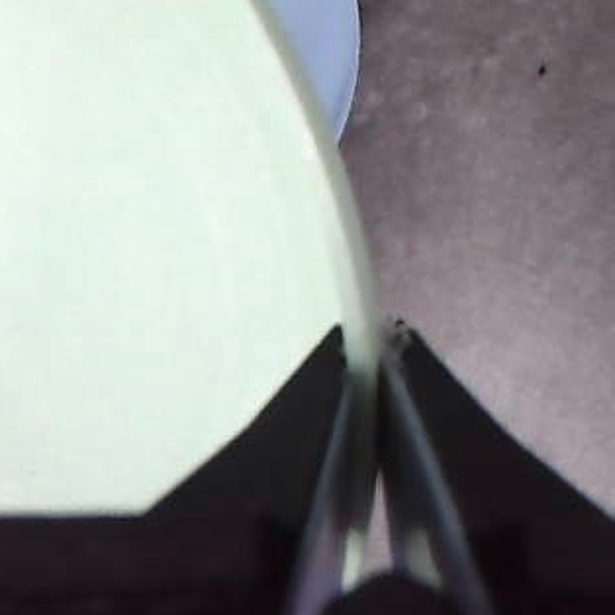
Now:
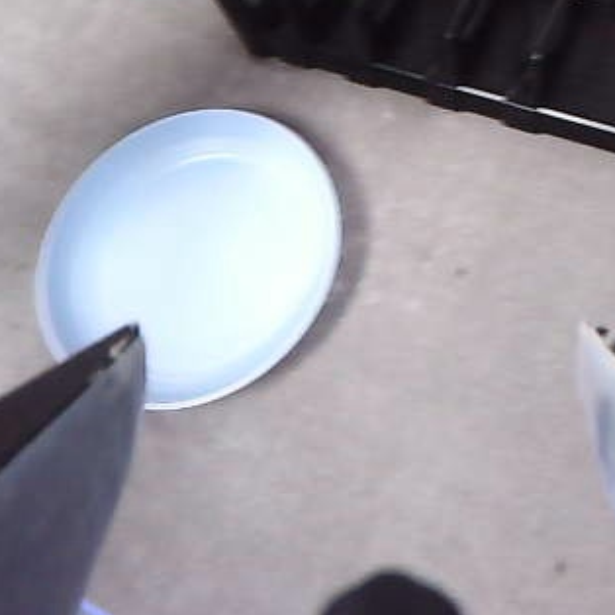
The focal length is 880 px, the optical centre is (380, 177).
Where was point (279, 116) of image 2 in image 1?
out of view
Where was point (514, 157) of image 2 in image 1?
out of view
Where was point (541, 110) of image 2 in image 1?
out of view
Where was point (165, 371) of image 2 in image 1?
[171, 216]
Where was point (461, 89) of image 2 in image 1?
out of view
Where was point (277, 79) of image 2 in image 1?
out of view
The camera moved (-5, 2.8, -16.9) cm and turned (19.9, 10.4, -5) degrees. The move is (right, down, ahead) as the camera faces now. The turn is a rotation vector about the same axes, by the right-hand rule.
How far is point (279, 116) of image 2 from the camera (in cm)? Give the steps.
In image 1: out of view, so can't triangulate
Estimated depth ~ 60.9 cm
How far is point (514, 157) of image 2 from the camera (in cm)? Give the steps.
In image 1: out of view, so can't triangulate
Estimated depth ~ 55.0 cm
